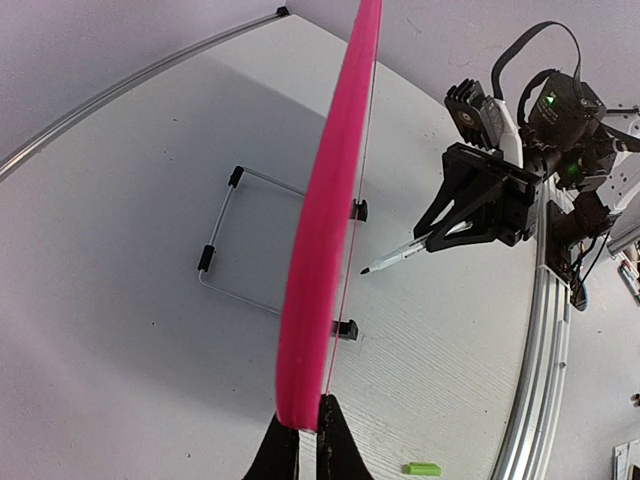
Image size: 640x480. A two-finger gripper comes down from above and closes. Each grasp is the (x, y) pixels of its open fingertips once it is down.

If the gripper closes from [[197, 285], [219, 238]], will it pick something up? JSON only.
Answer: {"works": true}

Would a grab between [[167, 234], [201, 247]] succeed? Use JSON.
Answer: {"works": false, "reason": "misses"}

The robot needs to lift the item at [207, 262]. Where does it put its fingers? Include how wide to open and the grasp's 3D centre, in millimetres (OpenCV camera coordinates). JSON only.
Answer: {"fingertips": [[191, 254], [221, 266]], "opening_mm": 34, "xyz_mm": [-109, 28, 343]}

